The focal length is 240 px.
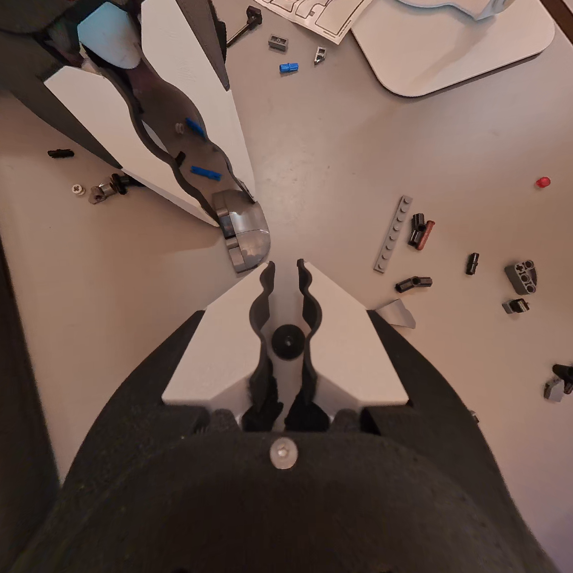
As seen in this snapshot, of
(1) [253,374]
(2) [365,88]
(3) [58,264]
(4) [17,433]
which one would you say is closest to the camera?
(1) [253,374]

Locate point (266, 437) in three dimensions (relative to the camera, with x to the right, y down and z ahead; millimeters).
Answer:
(-4, 33, 52)

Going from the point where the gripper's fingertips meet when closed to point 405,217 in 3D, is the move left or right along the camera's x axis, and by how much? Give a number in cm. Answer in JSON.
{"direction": "right", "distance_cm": 9.2}

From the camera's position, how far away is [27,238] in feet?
0.595

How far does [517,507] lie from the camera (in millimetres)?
154

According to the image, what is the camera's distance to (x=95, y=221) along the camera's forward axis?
0.184m

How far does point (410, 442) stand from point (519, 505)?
0.620 ft

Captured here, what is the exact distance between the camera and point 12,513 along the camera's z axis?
0.445ft

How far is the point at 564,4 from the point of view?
221mm

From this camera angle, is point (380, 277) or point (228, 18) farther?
point (228, 18)

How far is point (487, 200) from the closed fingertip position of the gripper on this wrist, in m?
0.171

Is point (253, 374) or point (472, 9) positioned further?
point (472, 9)

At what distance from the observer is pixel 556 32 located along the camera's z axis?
8.48 inches

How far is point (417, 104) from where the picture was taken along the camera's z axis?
8.01 inches

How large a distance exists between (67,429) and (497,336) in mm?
303

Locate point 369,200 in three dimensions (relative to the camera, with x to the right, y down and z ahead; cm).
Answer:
(6.5, -6.8, 18.9)

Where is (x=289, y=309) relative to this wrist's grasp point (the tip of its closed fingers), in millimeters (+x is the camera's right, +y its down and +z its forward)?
(1, 31, 23)

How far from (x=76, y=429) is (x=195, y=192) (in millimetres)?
177

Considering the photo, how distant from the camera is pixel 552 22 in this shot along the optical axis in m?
0.212

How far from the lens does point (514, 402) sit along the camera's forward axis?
0.165m

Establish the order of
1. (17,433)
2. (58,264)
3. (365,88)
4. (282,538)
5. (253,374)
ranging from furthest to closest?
(365,88) > (58,264) > (17,433) > (253,374) > (282,538)

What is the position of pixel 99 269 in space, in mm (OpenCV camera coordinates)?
(-139, -12, 178)

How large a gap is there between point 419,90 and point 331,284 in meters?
0.209

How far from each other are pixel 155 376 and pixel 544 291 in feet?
0.833

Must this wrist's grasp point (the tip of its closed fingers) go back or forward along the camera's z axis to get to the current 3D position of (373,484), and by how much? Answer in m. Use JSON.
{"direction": "back", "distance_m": 0.107}

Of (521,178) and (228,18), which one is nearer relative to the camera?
(521,178)

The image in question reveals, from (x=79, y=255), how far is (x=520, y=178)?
1.142 ft
